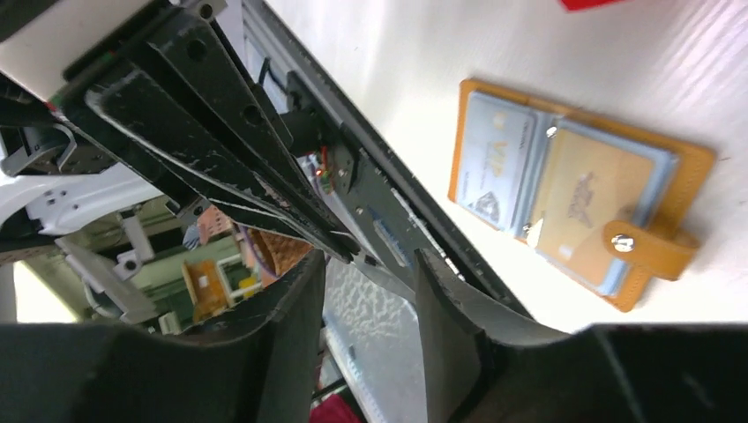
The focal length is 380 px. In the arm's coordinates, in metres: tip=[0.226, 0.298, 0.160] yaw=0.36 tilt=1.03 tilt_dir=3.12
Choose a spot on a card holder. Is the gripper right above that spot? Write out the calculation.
Card holder: at (575, 181)
Spot straight below the gripper: (582, 169)
Offset right in the picture ≈ -0.002 m
Offset up in the picture ≈ -0.008 m
Picture right, in the arm's axes = (cos(yaw), sin(yaw)) = (cos(0.36), sin(0.36)) = (0.936, 0.352)
Picture up, in the arm's axes = (-sin(yaw), cos(yaw)) = (-0.352, 0.936)
Move = offset right × picture right + offset up × picture up = -0.002 × (0.936, 0.352) + (-0.008) × (-0.352, 0.936) = (0.001, -0.008) m
Target = tip + move = (0.226, 0.298) + (0.001, -0.008) = (0.227, 0.290) m
Length of the move = √(0.001² + (-0.008)²) = 0.008 m
Lined up (within 0.02 m)? 0.008 < 0.02, so yes
